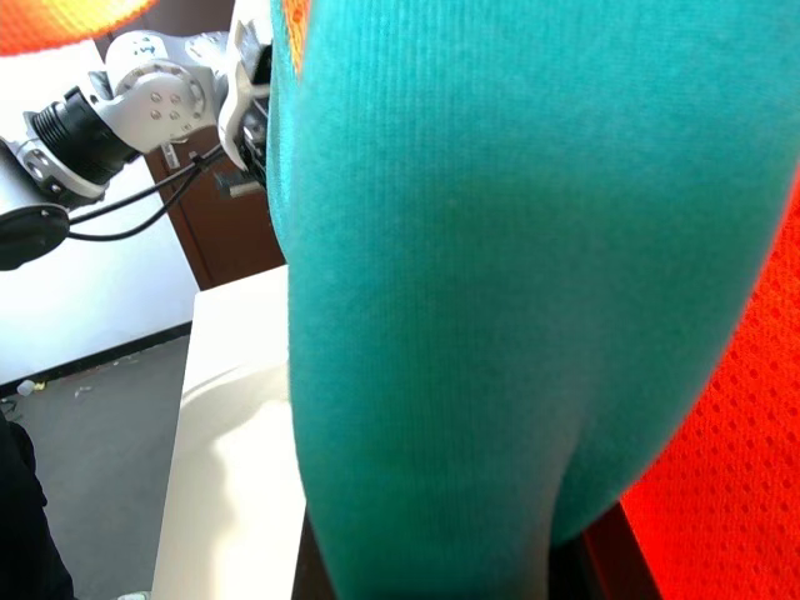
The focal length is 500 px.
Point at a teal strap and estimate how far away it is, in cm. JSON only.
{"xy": [425, 313], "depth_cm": 5.2}
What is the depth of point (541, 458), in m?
0.056
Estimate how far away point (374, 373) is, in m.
0.054
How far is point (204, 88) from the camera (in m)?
0.306
